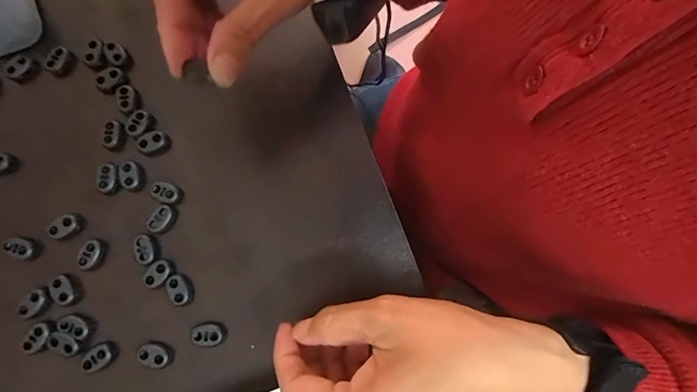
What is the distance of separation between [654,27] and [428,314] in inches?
5.41

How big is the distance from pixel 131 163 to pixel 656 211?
30.1 cm

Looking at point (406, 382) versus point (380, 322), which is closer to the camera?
point (406, 382)

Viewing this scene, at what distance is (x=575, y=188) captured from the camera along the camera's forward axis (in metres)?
0.162

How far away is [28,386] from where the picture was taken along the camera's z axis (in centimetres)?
25.8

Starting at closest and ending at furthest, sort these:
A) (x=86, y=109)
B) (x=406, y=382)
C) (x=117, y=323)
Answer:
(x=406, y=382) < (x=117, y=323) < (x=86, y=109)

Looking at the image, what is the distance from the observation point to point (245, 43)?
0.650 ft

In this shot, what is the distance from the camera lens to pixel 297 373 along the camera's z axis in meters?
0.190

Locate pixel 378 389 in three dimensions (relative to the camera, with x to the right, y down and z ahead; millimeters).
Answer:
(13, 81, 162)

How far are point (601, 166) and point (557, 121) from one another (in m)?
0.026

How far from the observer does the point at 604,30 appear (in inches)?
5.66

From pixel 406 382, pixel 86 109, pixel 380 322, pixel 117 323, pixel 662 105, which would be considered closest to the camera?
pixel 662 105

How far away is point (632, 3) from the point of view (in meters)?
0.136

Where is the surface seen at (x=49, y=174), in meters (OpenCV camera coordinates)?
(-0.217, -0.016, 0.282)

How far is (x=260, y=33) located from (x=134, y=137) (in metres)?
0.141

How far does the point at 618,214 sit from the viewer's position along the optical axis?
15.3cm

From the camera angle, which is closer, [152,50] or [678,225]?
[678,225]

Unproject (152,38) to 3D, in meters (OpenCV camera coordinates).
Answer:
(-0.157, -0.126, 0.311)

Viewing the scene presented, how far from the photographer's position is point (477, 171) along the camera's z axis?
230 millimetres

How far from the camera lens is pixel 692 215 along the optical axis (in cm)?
13.7

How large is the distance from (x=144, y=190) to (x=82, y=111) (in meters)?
0.082

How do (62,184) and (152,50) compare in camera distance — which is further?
(152,50)

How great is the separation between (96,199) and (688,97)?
0.334 metres
